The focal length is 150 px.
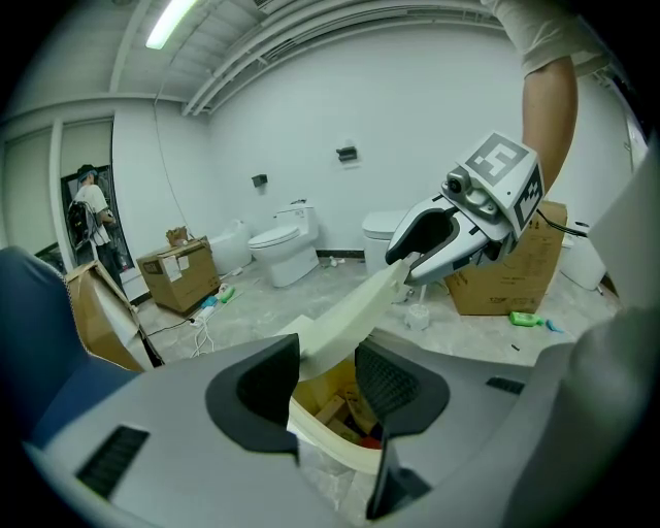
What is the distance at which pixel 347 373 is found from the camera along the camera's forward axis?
1.415ft

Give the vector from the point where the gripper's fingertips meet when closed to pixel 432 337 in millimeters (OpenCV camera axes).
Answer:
(527, 343, 564)

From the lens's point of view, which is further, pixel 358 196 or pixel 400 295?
pixel 358 196

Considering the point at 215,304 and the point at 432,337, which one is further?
the point at 215,304

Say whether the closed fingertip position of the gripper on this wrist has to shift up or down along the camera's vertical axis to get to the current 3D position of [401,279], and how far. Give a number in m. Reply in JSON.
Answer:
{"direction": "up", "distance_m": 0.034}

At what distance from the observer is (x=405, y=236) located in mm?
193

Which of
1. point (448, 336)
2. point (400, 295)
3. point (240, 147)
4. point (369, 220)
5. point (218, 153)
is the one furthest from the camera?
point (218, 153)

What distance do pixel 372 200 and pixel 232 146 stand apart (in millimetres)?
2201

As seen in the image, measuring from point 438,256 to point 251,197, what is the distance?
244.7 centimetres

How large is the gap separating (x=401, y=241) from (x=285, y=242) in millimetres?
1141

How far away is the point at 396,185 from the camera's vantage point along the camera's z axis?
4.474 ft

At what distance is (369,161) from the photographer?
136.0 cm

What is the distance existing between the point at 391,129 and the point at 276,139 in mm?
1309

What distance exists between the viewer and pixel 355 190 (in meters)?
1.529

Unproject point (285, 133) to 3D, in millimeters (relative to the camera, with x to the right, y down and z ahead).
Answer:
(-516, -1506, 1504)

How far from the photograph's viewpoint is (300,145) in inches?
59.74

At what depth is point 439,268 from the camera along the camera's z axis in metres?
0.141

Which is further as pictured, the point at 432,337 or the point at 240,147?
the point at 240,147

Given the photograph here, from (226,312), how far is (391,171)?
191.5 cm

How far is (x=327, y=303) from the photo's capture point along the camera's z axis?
1087 millimetres

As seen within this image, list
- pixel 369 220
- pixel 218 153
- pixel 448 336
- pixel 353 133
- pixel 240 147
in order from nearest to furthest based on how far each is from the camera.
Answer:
pixel 448 336
pixel 369 220
pixel 353 133
pixel 240 147
pixel 218 153

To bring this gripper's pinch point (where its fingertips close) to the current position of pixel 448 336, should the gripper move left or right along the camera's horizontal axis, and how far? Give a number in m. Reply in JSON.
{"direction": "right", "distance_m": 0.611}

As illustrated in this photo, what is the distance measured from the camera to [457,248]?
0.431ft

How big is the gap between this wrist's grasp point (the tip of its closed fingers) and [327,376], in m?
0.417

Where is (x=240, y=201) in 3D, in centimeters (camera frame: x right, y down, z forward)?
(-136.2, -92.1, 214.6)

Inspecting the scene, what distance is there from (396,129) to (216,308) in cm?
228.4

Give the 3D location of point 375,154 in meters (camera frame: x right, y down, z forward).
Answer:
(0.455, -1.039, 1.310)
